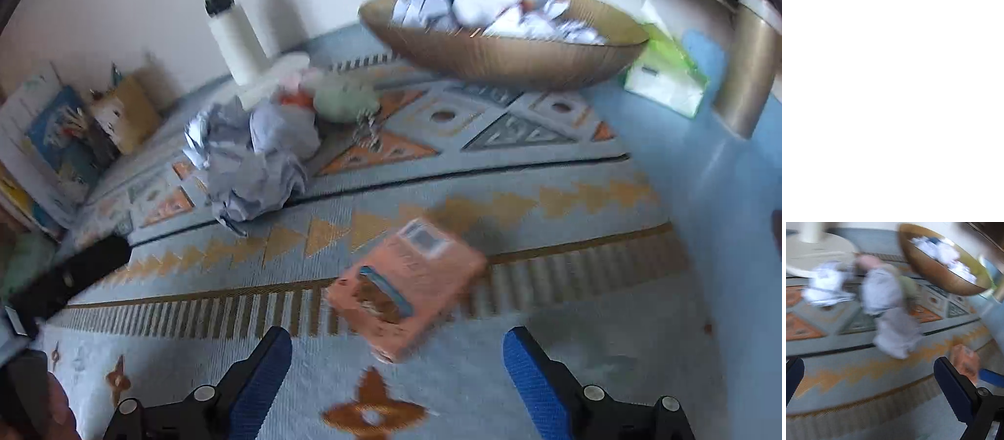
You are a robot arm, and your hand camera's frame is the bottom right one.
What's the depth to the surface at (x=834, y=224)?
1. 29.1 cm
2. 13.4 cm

1. 29.1 cm

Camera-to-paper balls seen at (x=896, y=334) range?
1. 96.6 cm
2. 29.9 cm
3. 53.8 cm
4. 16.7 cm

4. 16.7 cm

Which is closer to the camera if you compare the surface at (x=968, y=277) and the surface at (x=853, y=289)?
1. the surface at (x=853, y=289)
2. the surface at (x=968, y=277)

1. the surface at (x=853, y=289)

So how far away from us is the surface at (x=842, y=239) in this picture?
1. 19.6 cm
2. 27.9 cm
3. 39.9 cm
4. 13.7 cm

2. 27.9 cm

